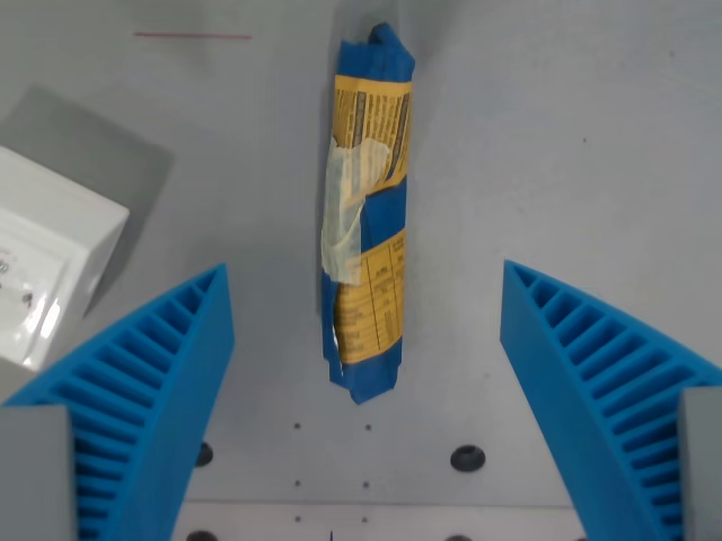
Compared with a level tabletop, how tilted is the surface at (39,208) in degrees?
89

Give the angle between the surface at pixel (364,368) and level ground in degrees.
24

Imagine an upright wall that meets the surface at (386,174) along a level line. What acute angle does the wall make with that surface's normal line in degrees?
48

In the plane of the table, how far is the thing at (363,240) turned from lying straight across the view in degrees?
89

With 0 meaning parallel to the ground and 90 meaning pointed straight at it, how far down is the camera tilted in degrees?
66

